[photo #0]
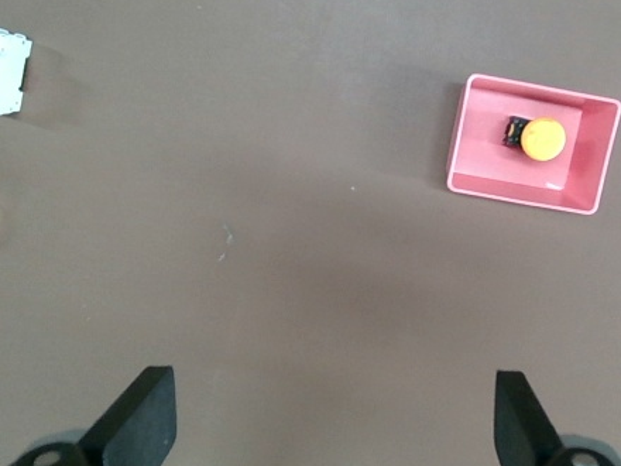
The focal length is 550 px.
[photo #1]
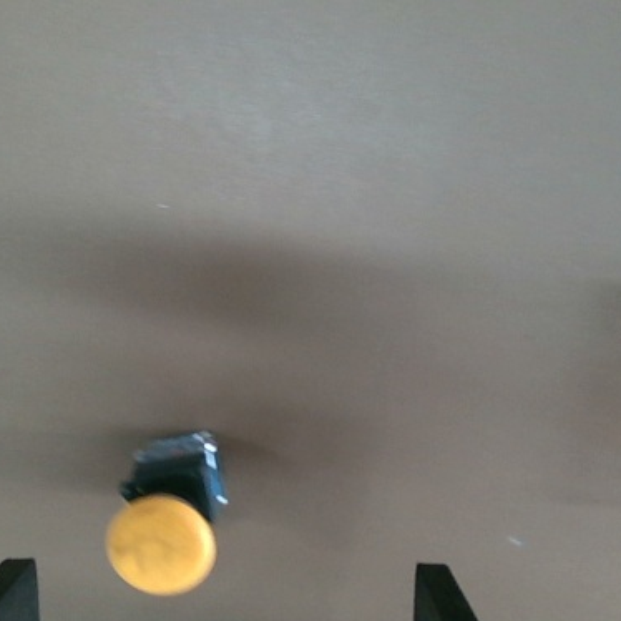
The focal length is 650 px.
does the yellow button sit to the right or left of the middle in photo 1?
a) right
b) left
b
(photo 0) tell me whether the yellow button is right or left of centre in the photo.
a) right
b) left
a
